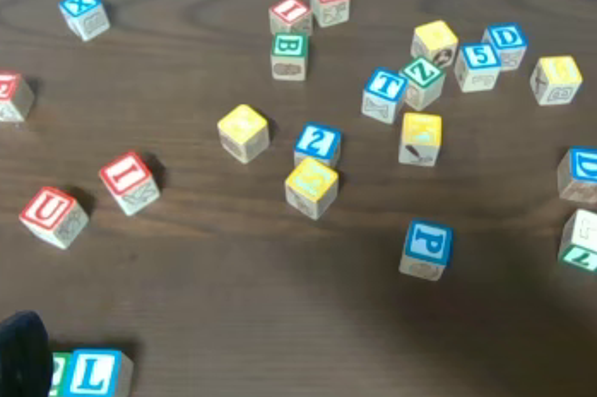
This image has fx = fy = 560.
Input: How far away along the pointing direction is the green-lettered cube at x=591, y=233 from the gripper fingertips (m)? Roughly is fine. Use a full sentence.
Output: Along where the gripper points, the separation between its tips and the green-lettered cube at x=591, y=233 is 0.27 m.
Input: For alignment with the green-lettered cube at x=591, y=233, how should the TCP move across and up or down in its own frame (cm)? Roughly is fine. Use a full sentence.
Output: Aligning the claw with the green-lettered cube at x=591, y=233 in gripper coordinates takes 19 cm to the right and 14 cm down.
